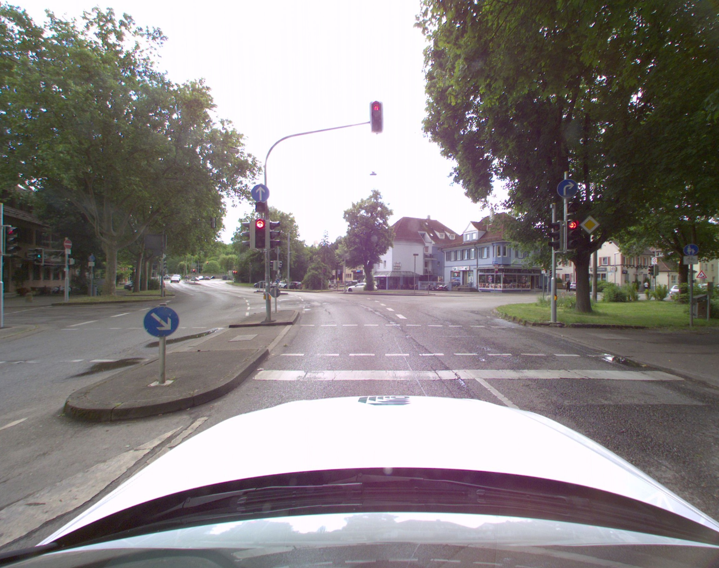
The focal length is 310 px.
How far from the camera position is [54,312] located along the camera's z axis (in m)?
17.0

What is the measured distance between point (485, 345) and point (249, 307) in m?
14.2

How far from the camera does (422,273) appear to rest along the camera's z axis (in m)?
57.7

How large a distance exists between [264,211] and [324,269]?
3111cm

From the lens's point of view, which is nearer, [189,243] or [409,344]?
[409,344]

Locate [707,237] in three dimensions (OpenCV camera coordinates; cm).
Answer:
(2472, -323, 2065)

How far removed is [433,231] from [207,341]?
5840cm

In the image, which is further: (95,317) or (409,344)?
(95,317)

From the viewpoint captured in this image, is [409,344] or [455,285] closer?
[409,344]

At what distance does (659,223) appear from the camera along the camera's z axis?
778 inches

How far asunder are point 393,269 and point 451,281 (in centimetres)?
1057

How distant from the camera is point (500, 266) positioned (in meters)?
42.2

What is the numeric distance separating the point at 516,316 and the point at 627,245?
16.9m

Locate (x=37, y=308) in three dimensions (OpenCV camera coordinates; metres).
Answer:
(-18.26, 1.35, 19.26)

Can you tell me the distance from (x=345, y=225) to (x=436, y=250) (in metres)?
29.2

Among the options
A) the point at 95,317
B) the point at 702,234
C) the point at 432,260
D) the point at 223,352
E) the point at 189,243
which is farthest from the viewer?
the point at 432,260

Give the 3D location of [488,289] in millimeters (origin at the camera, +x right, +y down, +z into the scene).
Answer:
(18706, 814, 44238)

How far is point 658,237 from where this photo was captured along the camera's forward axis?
73.5ft

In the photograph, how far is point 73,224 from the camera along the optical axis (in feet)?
92.9

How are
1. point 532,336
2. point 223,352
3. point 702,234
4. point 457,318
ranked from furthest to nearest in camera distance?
point 702,234 > point 457,318 > point 532,336 > point 223,352

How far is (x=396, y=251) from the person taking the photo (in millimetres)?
56483

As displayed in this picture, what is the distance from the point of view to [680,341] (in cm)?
765

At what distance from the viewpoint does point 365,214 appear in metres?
35.9
